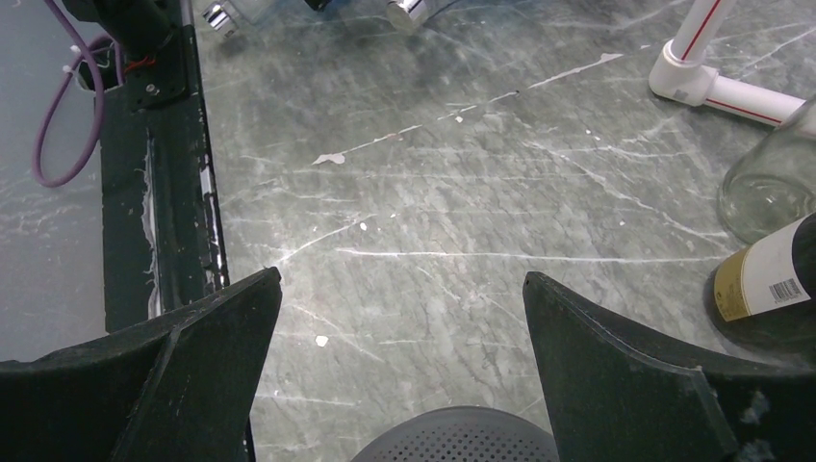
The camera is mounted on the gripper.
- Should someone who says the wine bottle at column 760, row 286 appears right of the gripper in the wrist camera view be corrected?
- No
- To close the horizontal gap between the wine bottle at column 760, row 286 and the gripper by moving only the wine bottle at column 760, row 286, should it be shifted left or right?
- Left
